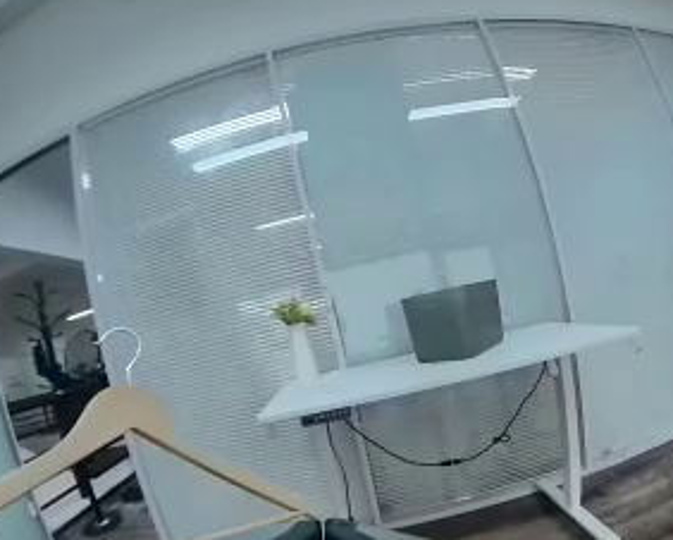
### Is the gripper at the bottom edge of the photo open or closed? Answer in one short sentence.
The gripper looks nearly closed, with its dark tips close together.

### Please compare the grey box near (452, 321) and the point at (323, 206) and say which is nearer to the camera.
Between the grey box near (452, 321) and the point at (323, 206), the lens is nearest to the grey box near (452, 321).

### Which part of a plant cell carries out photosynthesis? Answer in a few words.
The chloroplast

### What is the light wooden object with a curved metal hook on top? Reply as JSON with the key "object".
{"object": "clothes hanger"}

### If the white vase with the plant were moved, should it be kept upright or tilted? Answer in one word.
Upright

